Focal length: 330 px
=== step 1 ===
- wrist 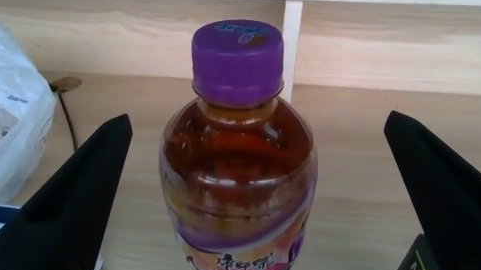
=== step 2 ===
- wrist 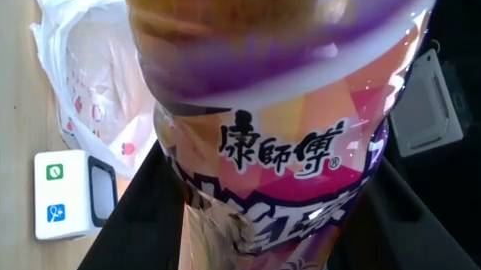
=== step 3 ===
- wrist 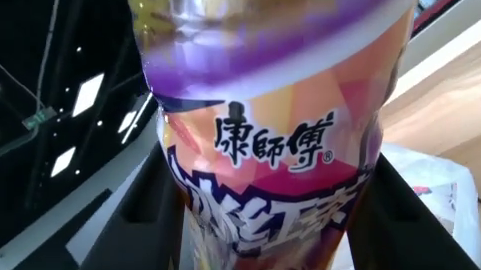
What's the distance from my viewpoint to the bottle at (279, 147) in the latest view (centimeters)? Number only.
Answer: 6.9
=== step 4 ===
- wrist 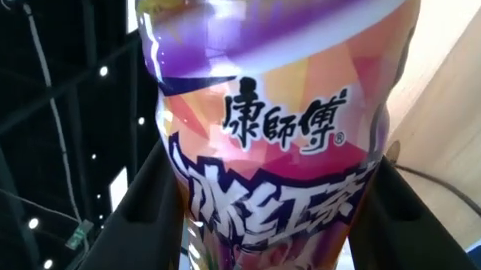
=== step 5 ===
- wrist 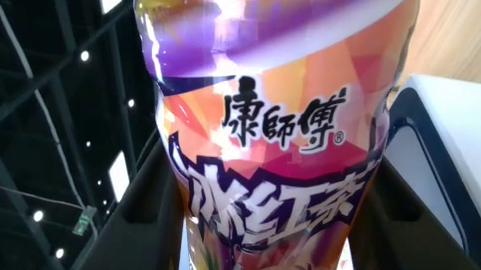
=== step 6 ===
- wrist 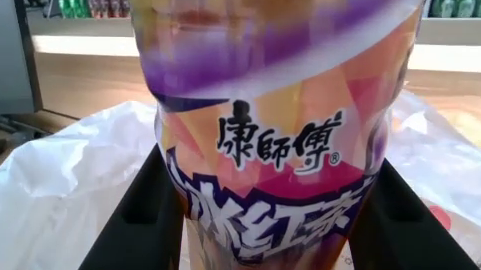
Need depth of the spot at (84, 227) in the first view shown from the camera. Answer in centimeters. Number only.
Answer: 8.3
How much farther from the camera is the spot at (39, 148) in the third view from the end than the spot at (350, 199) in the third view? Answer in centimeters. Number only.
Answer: 330.6
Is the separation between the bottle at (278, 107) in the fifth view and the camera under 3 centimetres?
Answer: No
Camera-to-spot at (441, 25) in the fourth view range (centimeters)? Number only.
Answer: 38.8
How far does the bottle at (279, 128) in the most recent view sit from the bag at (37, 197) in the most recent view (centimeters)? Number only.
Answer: 15.1
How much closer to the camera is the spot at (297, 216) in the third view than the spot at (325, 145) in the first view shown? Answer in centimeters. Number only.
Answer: 31.0
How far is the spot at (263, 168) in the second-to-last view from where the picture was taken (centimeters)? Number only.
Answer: 7.1
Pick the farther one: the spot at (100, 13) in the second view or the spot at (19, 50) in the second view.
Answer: spot at (100, 13) in the second view
